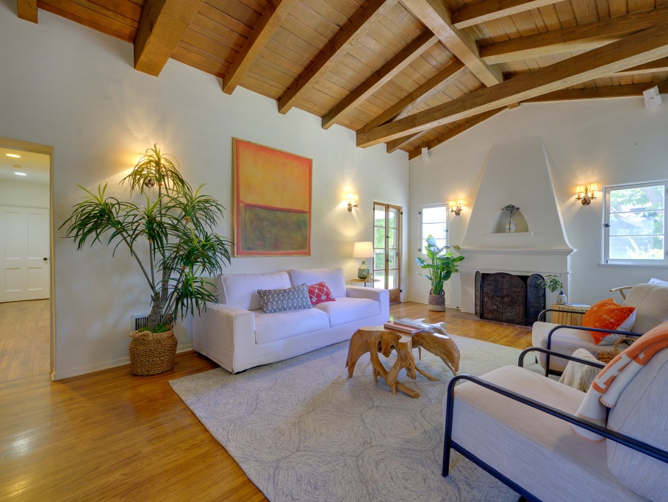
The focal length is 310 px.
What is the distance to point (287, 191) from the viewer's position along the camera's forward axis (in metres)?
4.51

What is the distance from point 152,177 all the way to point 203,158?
2.30 feet

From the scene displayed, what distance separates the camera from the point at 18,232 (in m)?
6.78

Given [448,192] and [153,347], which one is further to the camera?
[448,192]

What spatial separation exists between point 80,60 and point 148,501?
12.0 ft

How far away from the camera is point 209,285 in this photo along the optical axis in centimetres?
368

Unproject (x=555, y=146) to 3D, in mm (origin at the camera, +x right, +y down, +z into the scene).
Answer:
(3612, -1693, 4886)

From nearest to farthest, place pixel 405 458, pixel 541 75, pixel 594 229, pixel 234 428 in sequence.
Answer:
pixel 405 458
pixel 234 428
pixel 541 75
pixel 594 229

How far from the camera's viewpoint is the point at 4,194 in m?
6.66

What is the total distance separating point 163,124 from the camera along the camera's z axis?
3482 millimetres

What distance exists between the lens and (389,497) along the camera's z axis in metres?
1.48

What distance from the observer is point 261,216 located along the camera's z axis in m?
4.24

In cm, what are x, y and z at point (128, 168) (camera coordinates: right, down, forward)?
(-212, -85, 326)

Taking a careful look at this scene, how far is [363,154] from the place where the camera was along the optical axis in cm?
568

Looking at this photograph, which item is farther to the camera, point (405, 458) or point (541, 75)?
point (541, 75)

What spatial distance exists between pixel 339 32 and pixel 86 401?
4.19 meters

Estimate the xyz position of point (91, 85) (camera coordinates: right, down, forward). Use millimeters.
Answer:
(-2339, -1597, 3060)

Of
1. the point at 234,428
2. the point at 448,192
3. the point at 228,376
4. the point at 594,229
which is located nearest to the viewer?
the point at 234,428

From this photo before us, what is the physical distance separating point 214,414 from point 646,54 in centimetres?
492

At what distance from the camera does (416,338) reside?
278 cm

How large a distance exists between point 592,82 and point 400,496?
5.84 m

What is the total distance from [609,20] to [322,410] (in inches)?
180
